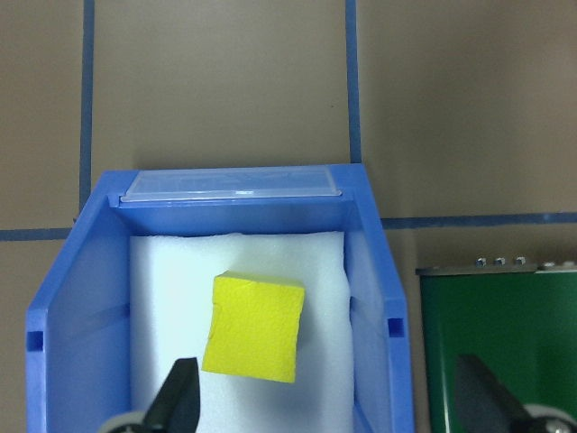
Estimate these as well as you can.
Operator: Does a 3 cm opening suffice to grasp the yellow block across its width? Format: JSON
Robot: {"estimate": false}
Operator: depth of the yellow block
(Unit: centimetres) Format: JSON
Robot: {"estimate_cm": 26.5}
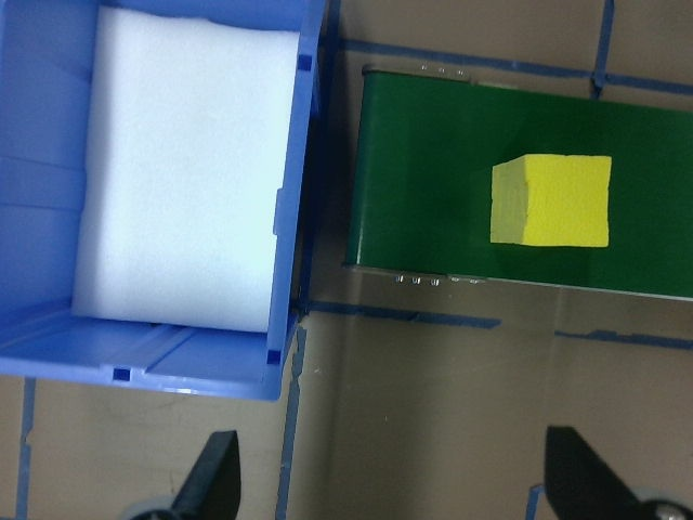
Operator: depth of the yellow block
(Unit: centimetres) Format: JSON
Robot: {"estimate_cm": 32.1}
